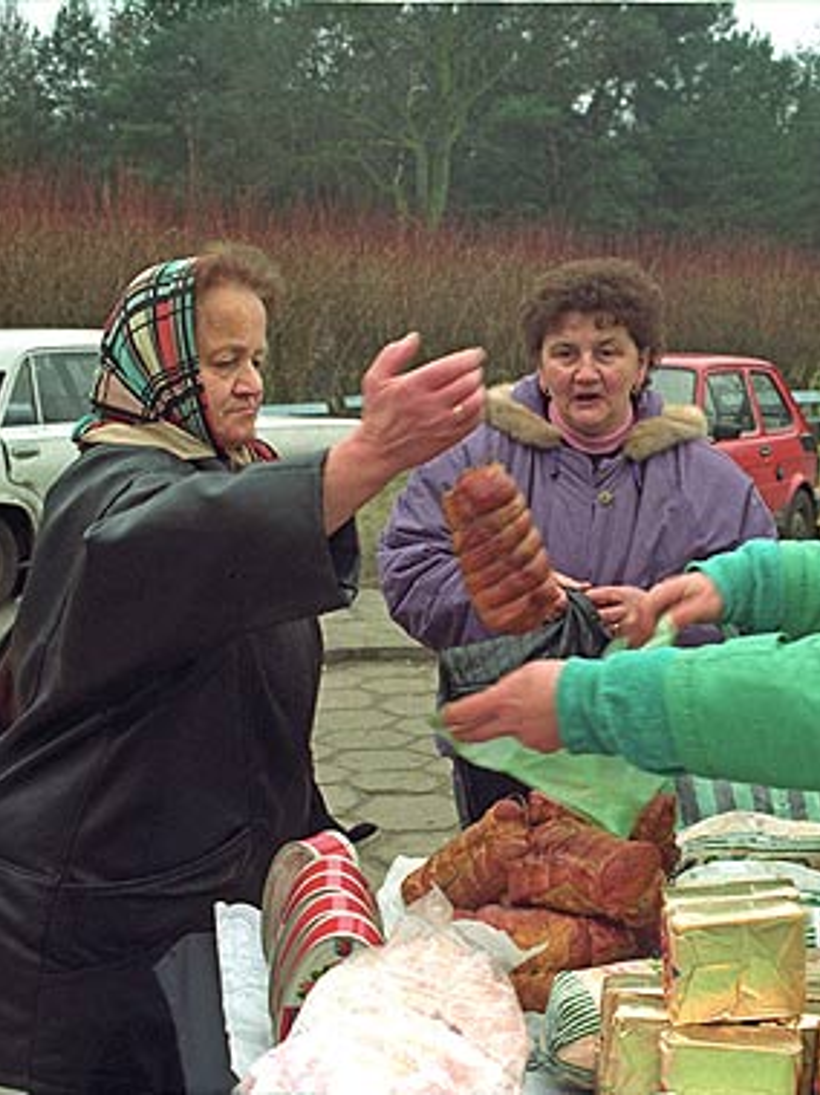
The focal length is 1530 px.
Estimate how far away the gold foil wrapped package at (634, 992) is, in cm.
139.6
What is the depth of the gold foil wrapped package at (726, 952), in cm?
130.4
